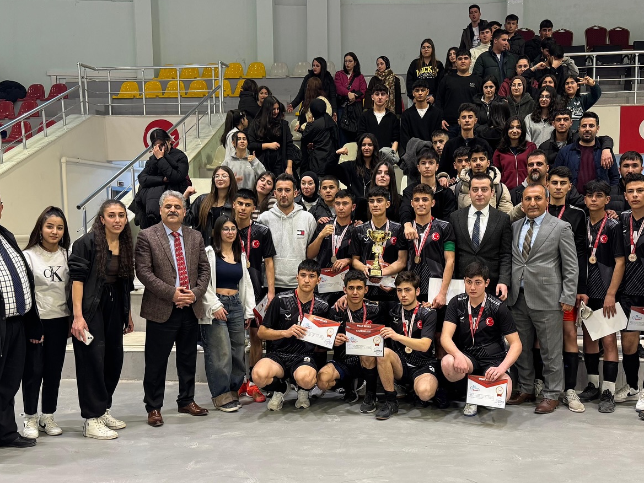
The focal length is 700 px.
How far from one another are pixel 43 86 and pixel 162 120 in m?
3.94

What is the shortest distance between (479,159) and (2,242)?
11.4 feet

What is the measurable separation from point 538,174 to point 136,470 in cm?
359

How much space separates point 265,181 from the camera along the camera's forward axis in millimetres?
6130

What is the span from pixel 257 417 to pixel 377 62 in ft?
17.2

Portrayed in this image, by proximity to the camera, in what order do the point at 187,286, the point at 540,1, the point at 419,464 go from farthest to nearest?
the point at 540,1
the point at 187,286
the point at 419,464

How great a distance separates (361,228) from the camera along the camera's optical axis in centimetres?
540

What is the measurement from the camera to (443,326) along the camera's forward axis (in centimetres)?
499

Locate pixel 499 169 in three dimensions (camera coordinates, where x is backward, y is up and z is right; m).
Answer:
(-6.28, 0.65, 1.60)

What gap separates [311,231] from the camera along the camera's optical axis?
559 cm

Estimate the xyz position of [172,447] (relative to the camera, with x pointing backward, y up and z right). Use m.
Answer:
(-4.45, -1.29, -0.93)

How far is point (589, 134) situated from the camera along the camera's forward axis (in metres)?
6.00

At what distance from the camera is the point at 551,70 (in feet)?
27.1

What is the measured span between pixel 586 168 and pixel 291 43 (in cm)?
933

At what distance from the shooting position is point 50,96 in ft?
42.6

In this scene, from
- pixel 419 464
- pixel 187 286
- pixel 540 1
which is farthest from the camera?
pixel 540 1

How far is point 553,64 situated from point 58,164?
708 centimetres

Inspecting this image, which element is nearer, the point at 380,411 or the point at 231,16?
the point at 380,411

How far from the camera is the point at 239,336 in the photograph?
528cm

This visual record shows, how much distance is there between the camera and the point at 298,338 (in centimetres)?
522

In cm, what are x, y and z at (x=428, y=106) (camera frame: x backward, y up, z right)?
(-747, 145, 115)

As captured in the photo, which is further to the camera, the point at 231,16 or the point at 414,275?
the point at 231,16
